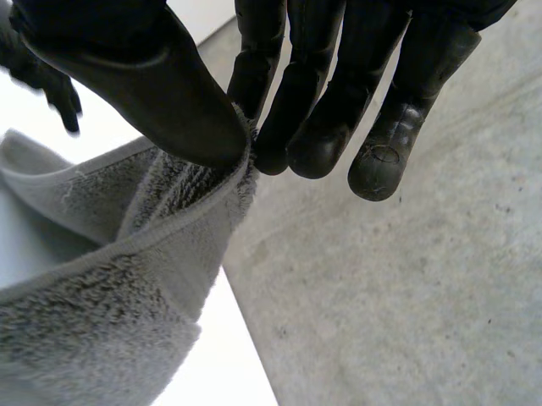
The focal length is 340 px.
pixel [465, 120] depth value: 653 mm
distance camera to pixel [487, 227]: 608 mm
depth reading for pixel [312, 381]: 683 mm
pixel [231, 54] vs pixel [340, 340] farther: pixel [231, 54]
